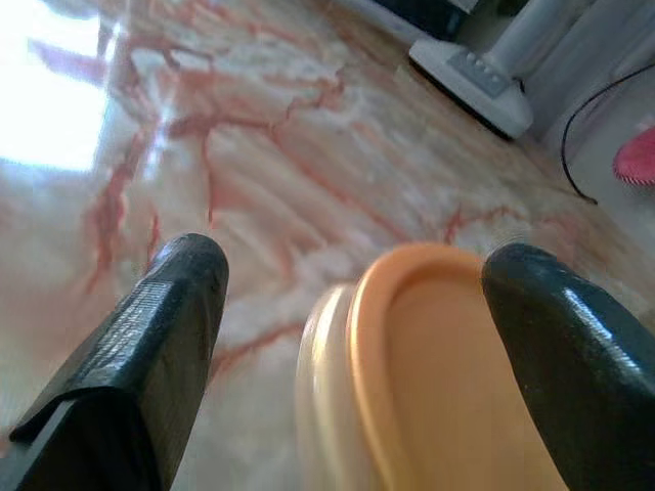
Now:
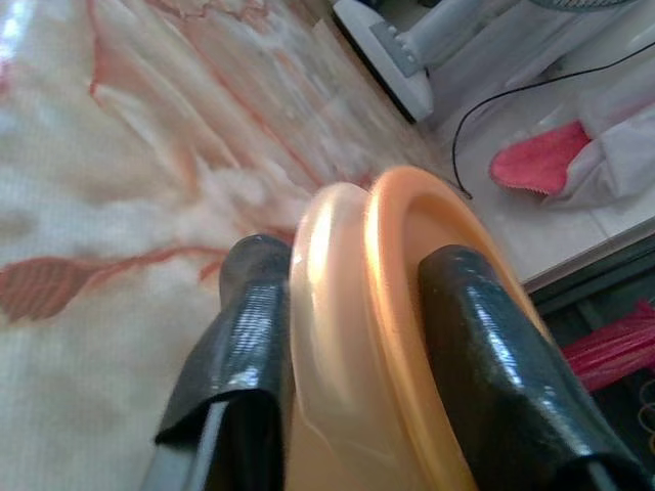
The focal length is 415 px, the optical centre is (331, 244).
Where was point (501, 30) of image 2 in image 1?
[599, 16]
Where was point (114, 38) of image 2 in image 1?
[221, 168]
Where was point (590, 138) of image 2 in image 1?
out of view
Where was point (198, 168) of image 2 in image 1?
[292, 257]
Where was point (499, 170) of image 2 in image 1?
[627, 166]
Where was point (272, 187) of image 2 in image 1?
[358, 255]
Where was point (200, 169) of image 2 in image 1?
[294, 257]
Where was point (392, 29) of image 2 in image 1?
[470, 56]
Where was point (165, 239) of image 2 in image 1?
[270, 323]
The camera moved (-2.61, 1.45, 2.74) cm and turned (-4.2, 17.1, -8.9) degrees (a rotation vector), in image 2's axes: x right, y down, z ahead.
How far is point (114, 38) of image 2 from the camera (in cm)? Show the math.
In image 1: (221, 168)
Lens distortion: small
With the camera's turn undone = (221, 168) rotated by (4.2, -17.1, 8.9) degrees = (88, 94)
Disparity in y = 94 - 38 = 56 px
Pixels from centre = 94 - 244 = -150 px
Depth = (focal length * move down - pixels from centre * move ahead) / disparity = (415 * 1.45 - (-150) * 2.74) / 56 = (601.75 - (-411)) / 56 = 1012.75 / 56 = 18.1 cm
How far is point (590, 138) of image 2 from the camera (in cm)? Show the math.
In image 1: out of view, so can't triangulate
Estimated depth ~ 73.5 cm
